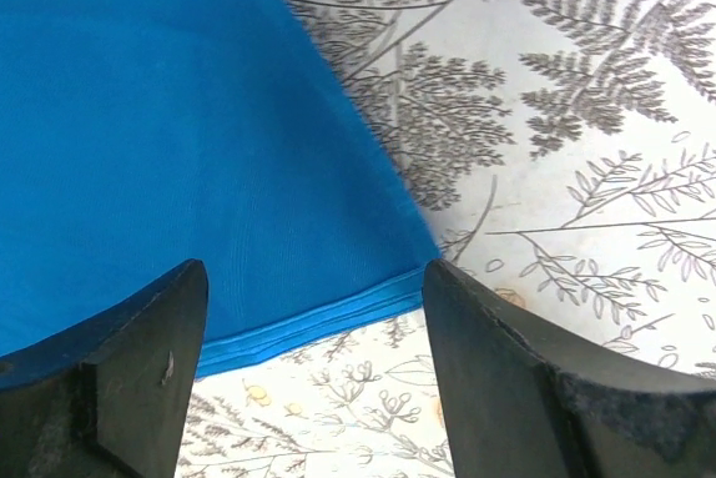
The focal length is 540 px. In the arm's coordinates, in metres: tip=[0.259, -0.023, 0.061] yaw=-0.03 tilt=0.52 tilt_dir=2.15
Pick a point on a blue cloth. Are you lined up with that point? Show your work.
Blue cloth: pixel (71, 117)
Going straight down, the gripper lands at: (364, 188)
Gap right in the picture: about -0.124 m
Gap up in the picture: about 0.016 m
Picture right, in the arm's axes = (cos(yaw), sin(yaw)) = (cos(-0.03), sin(-0.03)) = (1.000, -0.030)
Picture up, in the arm's axes = (-sin(yaw), cos(yaw)) = (0.030, 1.000)
Move = gap right * picture right + gap up * picture up = -0.124 * (1.000, -0.030) + 0.016 * (0.030, 1.000) = (-0.124, 0.020) m
Goal = tip + move = (0.259, -0.023) + (-0.124, 0.020) = (0.135, -0.003) m
Length of the move = sqrt((-0.124)^2 + 0.020^2) = 0.126 m
Lined up (within 0.02 m)? 0.126 >= 0.02, so no
